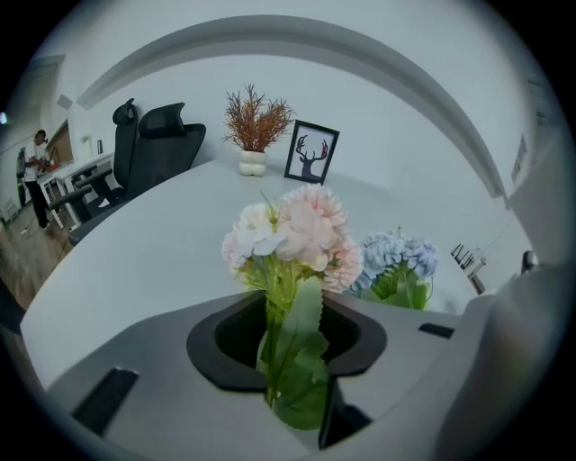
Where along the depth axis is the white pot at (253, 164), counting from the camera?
About 403 mm.

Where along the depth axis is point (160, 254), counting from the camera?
About 141 mm.

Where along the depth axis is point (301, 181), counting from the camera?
About 489 mm.

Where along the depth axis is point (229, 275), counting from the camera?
About 148 mm.

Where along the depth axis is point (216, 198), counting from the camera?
About 274 mm.

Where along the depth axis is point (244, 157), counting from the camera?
About 382 mm.

